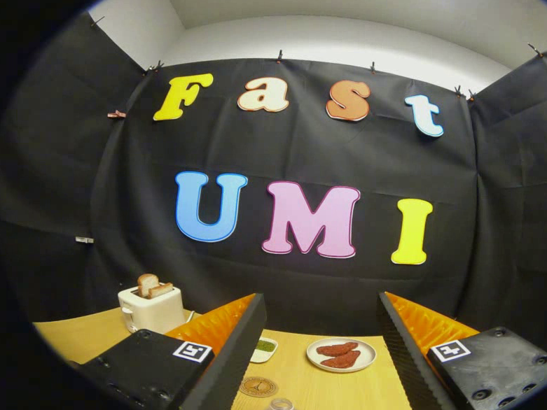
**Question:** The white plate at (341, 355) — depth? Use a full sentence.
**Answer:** In this image, the depth of the white plate at (341, 355) is roughly 49.5 cm.

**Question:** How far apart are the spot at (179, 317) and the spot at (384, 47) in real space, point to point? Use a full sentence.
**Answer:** The straight-line distance between the spot at (179, 317) and the spot at (384, 47) is 183.0 cm.

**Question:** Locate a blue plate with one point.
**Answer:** This photo doesn't show any blue plate.

